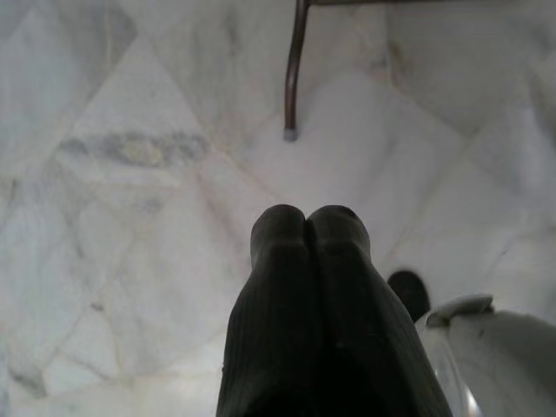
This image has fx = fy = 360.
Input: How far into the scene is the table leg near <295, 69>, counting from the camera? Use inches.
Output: 23.0
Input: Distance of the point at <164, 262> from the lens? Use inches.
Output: 28.4
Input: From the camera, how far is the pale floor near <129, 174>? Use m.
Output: 0.760
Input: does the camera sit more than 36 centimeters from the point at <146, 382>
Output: Yes
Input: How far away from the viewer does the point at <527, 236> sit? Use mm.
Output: 575
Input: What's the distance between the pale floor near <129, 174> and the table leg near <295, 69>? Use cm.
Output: 41.8
